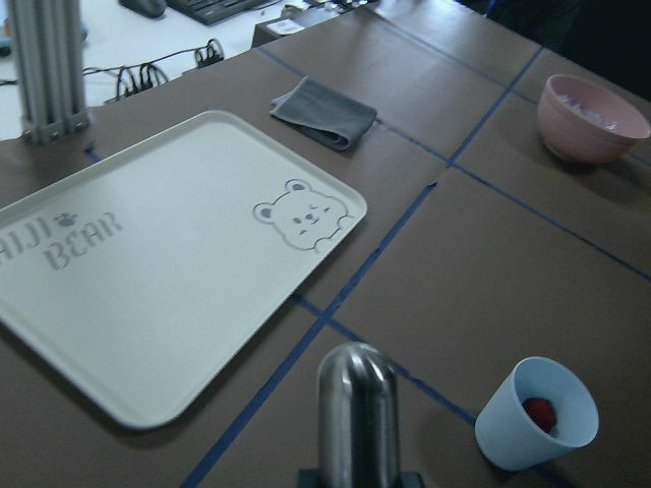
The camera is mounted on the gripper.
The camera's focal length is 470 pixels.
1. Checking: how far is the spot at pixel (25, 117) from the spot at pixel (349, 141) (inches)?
Roughly 15.7 inches
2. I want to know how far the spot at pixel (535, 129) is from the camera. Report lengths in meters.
Roughly 0.931 meters
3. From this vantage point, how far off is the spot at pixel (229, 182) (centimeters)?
Roughly 58.1 centimeters
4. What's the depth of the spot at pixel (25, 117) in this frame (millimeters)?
Roughly 518 millimeters
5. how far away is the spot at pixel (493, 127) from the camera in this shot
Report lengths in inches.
Roughly 35.0 inches
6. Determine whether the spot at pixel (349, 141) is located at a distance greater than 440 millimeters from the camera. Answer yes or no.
Yes
